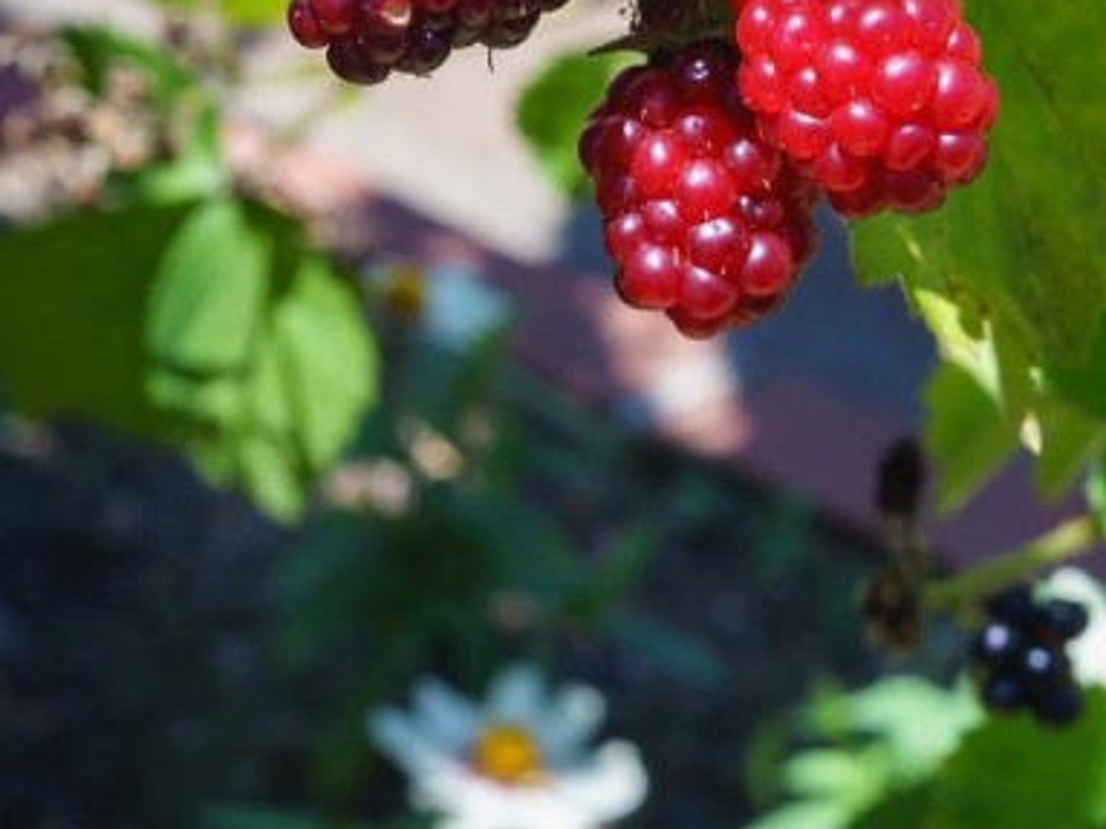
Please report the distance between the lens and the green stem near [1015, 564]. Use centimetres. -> 43.7 cm.
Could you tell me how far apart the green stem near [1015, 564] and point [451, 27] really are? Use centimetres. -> 16.6 cm.
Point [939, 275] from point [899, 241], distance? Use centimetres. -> 0.4 cm.
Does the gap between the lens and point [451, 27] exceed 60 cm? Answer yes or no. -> No.
